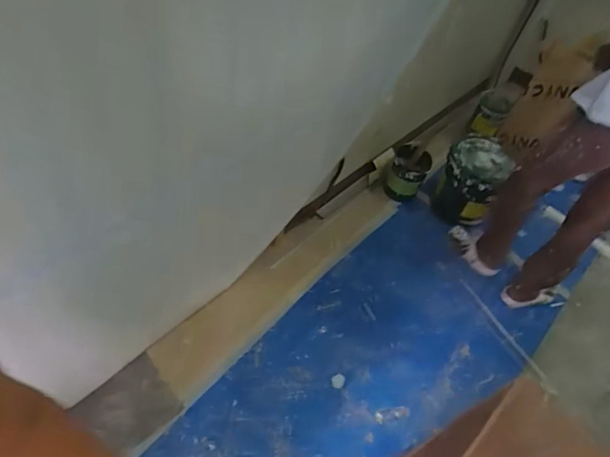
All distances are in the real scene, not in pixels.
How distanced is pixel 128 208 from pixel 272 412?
773 mm

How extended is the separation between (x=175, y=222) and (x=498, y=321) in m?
1.268

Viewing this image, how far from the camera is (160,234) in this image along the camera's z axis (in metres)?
1.253

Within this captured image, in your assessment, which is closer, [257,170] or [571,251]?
[257,170]

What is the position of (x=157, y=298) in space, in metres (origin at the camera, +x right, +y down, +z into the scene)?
(-0.484, 0.229, 1.429)

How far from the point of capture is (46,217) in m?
1.147

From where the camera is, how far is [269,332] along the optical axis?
152.6 centimetres

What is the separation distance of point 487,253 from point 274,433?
104.3cm

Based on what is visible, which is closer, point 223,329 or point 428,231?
point 223,329

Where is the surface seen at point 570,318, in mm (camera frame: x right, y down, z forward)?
(1069, 365, 1760)

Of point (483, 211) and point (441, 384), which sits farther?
point (483, 211)

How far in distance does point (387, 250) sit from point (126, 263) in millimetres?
988

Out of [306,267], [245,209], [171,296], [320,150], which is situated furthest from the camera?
[306,267]

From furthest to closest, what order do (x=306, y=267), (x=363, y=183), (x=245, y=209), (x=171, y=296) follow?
(x=363, y=183) > (x=306, y=267) > (x=171, y=296) > (x=245, y=209)

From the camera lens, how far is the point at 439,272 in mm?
1763

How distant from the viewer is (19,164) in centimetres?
103.7

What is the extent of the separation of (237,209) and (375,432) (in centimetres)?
82.4

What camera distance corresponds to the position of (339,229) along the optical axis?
1.816 metres

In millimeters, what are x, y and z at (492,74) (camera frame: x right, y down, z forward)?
(1008, -825, 2342)

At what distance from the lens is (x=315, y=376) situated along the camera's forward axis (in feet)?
4.852

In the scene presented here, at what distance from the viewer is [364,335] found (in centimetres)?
160.0

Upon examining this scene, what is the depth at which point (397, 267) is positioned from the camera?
175.0 centimetres

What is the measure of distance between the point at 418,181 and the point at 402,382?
0.855 m
